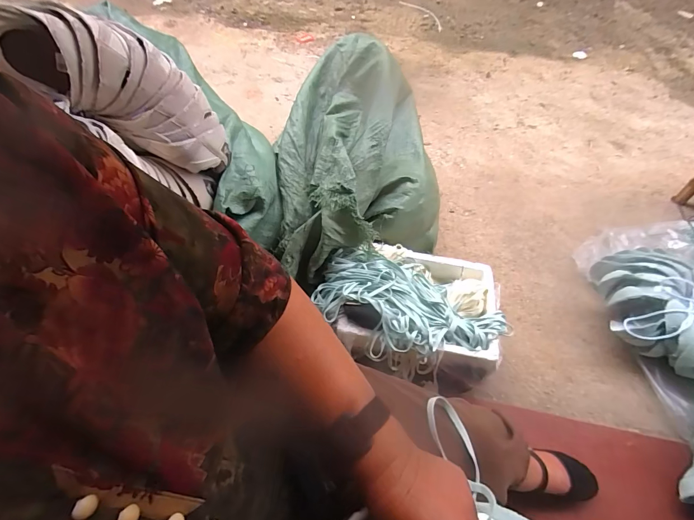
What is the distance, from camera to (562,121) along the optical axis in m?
1.619

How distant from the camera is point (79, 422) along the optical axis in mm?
164

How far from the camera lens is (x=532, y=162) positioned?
141.9 centimetres

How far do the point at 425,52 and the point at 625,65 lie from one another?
111.8 centimetres

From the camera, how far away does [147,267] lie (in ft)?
0.658

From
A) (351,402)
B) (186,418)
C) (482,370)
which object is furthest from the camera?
(482,370)

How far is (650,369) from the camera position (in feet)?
2.863

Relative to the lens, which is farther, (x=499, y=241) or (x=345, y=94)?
(x=499, y=241)

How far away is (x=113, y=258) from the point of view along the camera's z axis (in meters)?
0.188

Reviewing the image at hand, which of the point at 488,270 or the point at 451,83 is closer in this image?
the point at 488,270

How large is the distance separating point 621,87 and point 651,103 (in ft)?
0.556

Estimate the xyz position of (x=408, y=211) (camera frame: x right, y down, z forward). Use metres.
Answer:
(0.153, -0.121, 0.870)

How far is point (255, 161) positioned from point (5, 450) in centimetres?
69.3

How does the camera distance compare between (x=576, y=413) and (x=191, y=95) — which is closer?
(x=191, y=95)

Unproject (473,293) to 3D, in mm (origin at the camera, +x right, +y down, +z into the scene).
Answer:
(282, 76, 788)

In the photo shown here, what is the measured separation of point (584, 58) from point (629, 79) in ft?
0.990

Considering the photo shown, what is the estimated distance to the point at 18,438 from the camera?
151 millimetres

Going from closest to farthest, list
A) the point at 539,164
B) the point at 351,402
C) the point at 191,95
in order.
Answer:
the point at 351,402
the point at 191,95
the point at 539,164

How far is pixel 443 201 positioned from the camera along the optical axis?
49.44 inches

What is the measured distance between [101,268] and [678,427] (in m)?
1.117

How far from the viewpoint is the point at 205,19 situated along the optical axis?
2.199 metres

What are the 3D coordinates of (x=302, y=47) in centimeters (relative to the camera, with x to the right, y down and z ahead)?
(-25.7, -122.6, 203.4)

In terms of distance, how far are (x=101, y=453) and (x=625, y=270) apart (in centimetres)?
113.2
